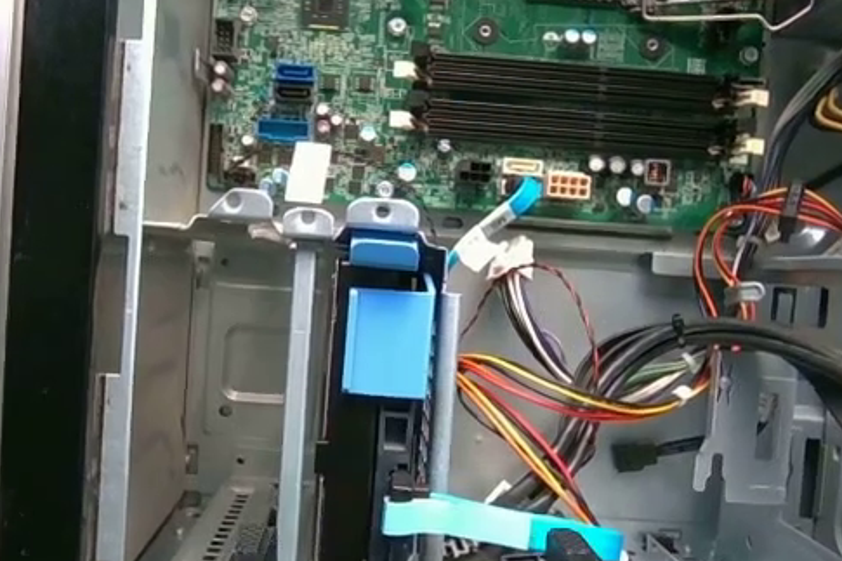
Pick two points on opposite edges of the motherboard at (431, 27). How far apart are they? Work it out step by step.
Actual size ≈ 24.3 cm
Edge pixels: (215, 14), (761, 48)
Apparent size = √((761 − 215)² + (48 − 14)²) = 547 px
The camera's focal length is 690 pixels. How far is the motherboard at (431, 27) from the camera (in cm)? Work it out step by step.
Distance from the camera = focal length × actual size / apparent size = 690 × 24.3 / 547 = 30.7 cm
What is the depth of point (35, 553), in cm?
15.1
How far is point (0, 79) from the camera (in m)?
0.322
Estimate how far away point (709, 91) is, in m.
0.299
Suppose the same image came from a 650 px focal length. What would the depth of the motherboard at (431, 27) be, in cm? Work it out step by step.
Distance from the camera = focal length × actual size / apparent size = 650 × 24.3 / 547 = 28.9 cm
